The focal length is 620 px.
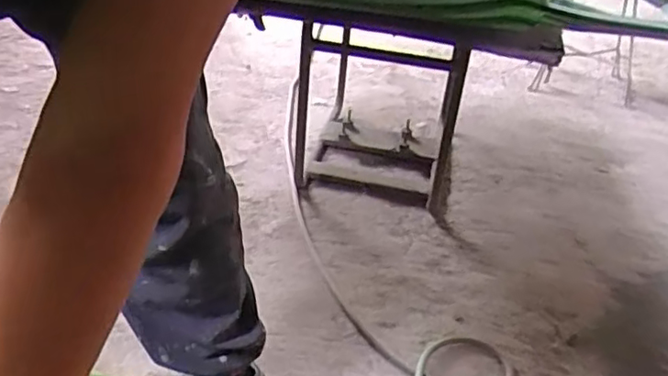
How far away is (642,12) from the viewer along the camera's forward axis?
70.42 inches

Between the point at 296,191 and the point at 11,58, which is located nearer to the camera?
the point at 296,191

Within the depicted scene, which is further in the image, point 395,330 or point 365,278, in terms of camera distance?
point 365,278

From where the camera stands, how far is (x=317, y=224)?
1.32 metres

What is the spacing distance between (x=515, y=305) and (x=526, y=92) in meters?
1.13

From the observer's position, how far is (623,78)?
6.858ft

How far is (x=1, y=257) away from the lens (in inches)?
13.06

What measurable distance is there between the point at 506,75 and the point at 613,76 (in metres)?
0.36

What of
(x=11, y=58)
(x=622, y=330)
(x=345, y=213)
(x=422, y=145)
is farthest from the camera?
(x=11, y=58)

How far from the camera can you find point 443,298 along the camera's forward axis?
113.9 cm

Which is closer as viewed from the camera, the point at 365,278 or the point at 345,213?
the point at 365,278

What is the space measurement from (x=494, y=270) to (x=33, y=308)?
1.05m

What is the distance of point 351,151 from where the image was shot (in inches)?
61.47

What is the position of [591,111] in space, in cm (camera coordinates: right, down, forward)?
(79.0, -23.5, 189.1)

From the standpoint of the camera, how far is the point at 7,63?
1.91 meters

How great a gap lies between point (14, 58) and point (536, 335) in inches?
67.92

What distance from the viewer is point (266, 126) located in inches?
65.21

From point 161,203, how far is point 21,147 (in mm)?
1486

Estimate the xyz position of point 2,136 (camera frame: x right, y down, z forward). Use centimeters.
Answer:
(-88.3, -13.8, 163.9)

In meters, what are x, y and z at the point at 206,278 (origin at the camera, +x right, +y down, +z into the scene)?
(-0.139, 0.099, 0.673)

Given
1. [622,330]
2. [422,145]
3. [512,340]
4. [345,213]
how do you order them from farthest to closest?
1. [422,145]
2. [345,213]
3. [622,330]
4. [512,340]

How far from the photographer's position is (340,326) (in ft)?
3.51

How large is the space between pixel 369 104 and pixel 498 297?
960 mm
